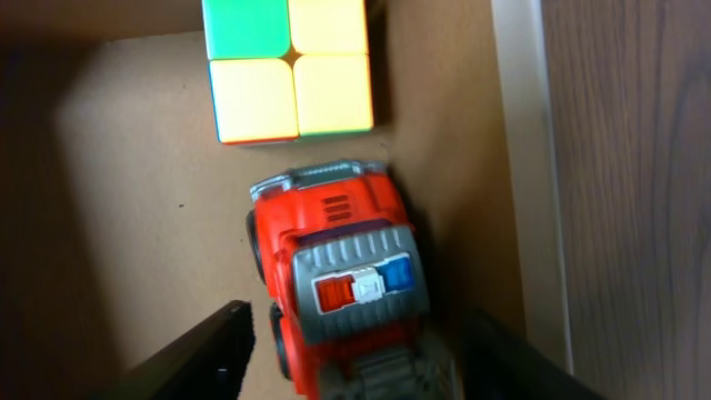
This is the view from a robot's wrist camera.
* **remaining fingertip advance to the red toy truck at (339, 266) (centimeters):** 1.5
